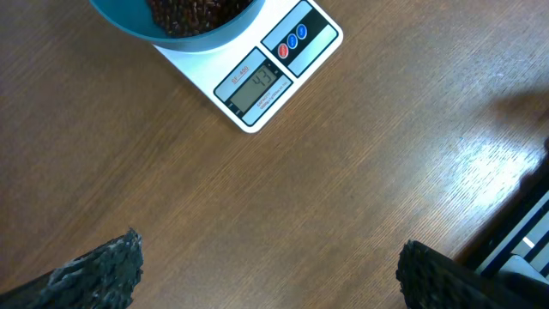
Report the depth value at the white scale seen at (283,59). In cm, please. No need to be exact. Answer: 30 cm
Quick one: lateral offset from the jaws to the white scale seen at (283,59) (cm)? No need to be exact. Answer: 1 cm right
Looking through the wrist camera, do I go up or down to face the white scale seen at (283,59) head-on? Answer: up
